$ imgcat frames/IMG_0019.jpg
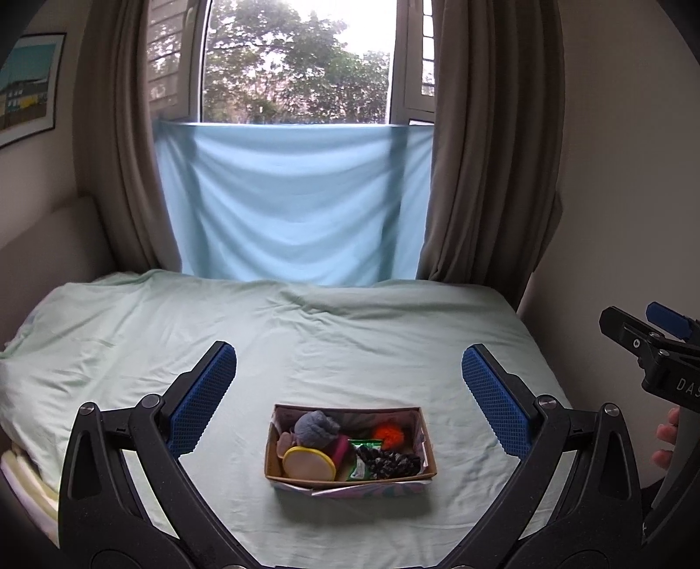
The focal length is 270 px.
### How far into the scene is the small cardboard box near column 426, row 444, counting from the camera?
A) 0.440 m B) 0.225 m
A)

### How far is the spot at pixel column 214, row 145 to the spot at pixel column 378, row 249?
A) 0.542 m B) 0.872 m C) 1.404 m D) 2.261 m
B)

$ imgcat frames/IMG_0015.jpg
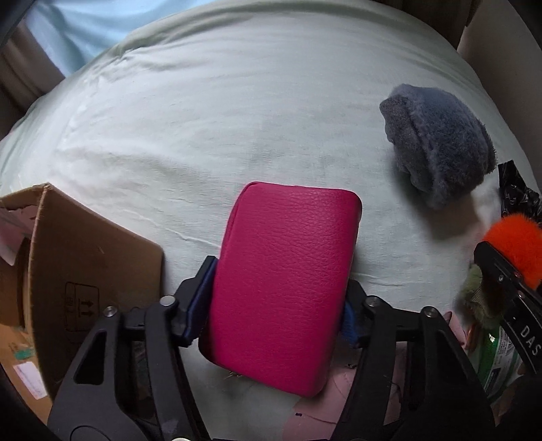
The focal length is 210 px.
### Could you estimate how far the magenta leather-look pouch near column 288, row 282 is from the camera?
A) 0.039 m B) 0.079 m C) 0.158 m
B)

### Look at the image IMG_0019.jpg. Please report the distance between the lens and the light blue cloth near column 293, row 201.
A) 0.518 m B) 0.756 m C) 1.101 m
C)

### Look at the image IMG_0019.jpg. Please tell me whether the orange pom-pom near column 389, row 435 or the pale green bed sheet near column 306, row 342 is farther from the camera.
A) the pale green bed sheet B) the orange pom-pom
A)

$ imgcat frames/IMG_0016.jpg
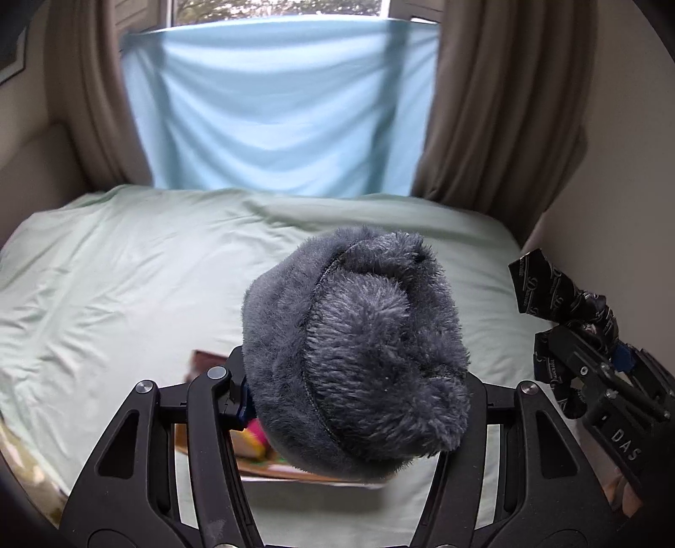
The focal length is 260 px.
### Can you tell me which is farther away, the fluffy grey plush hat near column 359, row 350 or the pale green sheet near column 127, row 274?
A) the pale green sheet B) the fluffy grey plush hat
A)

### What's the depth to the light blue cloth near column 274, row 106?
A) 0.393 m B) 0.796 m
B)

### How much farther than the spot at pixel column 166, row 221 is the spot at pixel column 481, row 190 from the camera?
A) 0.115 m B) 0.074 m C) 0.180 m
A)

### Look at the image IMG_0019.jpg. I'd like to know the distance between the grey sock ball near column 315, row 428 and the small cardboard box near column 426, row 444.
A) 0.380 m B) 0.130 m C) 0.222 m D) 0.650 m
C)

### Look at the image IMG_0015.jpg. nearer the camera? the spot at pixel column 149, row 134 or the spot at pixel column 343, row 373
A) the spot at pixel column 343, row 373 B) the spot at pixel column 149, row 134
A)

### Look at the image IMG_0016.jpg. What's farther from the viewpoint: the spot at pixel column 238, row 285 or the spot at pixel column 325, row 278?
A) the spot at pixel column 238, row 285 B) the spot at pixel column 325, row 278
A)

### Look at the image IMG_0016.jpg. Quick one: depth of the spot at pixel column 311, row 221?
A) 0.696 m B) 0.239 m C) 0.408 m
A)

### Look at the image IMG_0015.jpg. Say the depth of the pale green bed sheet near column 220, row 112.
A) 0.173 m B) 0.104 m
A)

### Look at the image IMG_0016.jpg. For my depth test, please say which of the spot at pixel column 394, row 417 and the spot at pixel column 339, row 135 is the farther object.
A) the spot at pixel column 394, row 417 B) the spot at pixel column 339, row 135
B)

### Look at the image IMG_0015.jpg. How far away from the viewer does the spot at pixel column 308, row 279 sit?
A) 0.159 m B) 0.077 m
B)

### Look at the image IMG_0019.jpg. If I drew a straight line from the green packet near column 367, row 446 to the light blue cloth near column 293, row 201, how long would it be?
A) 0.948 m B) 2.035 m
A)

